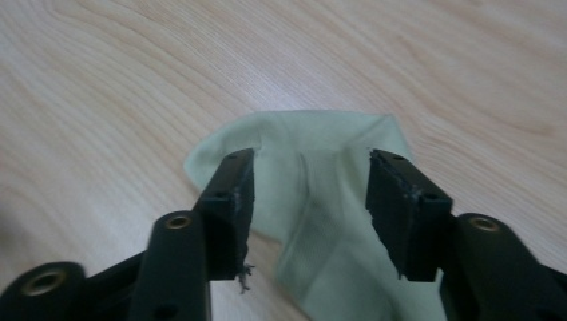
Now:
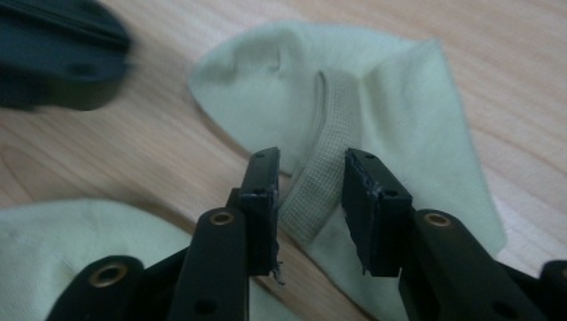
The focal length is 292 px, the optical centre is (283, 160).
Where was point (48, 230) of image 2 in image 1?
out of view
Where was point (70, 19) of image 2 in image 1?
moved
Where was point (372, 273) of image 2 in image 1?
on the gripper
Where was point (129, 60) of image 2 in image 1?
moved
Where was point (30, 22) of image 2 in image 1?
moved
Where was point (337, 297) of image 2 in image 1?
out of view
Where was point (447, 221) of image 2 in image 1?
on the gripper
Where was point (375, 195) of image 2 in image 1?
on the gripper
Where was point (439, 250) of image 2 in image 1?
on the gripper
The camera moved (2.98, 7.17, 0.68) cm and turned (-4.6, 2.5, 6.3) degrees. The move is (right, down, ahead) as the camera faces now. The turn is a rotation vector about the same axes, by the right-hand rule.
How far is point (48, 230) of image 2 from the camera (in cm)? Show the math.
Same point in image 1: out of view, so can't triangulate
Depth by eye ≈ 9.4 cm
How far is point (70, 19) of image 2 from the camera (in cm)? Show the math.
Same point in image 1: it moved, so can't triangulate
Depth by eye ≈ 6.8 cm
